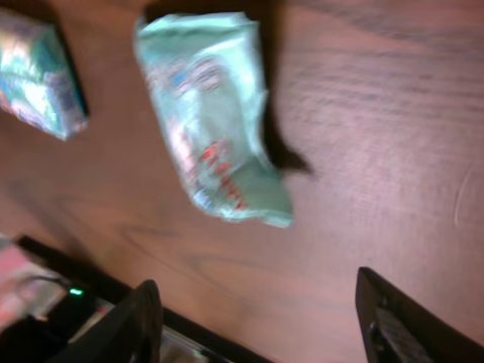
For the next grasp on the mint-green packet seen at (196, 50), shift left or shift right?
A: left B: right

A

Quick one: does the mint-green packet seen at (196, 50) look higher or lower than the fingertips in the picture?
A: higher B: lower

A

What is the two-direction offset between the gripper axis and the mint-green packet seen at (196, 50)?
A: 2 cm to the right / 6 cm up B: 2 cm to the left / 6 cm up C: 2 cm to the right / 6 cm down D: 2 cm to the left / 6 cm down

B

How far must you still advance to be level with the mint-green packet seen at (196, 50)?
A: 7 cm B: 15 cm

A

